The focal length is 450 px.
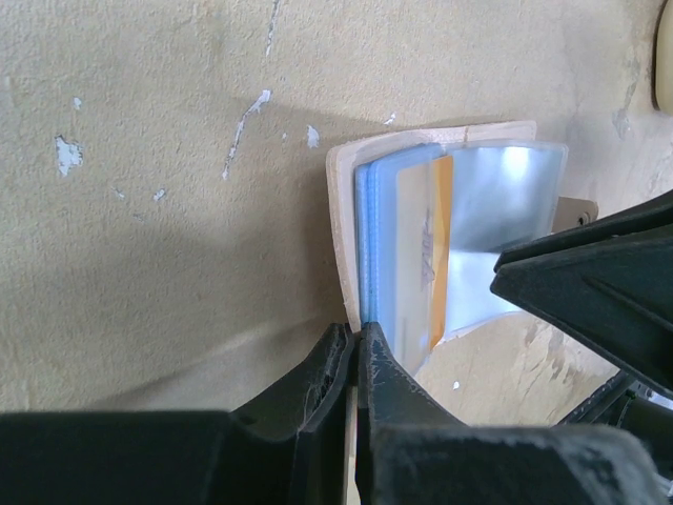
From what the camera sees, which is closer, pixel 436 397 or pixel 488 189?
pixel 488 189

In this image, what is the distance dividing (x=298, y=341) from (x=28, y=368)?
8.1cm

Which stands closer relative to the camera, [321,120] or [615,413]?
[321,120]

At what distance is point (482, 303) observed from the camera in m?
0.219

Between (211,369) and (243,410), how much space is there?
0.078 metres

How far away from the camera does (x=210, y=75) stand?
0.130 m

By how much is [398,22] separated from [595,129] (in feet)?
0.629

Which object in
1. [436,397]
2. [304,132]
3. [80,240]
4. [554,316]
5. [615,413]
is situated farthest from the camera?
[615,413]

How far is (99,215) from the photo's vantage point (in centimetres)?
12.1

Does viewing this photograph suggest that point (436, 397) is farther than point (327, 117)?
Yes

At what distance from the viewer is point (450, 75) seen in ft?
0.618

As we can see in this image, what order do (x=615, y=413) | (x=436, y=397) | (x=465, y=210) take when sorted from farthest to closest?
(x=615, y=413) → (x=436, y=397) → (x=465, y=210)

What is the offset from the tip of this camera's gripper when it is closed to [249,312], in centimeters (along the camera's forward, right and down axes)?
(0.7, -3.6, -0.6)

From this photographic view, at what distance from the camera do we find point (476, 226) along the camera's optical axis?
203 mm

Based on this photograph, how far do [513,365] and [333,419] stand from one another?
242 millimetres

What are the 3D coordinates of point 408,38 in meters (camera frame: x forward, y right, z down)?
(0.170, 0.028, -0.081)

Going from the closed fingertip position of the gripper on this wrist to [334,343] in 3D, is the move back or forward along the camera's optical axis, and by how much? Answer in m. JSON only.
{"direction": "back", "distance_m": 0.028}

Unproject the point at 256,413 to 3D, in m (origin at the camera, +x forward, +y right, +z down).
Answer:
(0.076, -0.013, 0.027)

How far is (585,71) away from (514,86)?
0.257ft

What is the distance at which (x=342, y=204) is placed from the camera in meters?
0.137

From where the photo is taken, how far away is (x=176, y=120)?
0.127 metres

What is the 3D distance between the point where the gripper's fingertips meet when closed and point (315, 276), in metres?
0.031

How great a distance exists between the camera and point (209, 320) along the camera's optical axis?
0.481 feet

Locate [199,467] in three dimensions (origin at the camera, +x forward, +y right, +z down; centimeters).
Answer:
(3.1, -0.9, 1.4)

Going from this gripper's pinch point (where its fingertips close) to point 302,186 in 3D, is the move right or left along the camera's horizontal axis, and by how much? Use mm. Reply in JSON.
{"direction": "left", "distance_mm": 18}

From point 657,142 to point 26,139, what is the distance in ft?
1.439

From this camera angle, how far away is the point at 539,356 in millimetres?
309
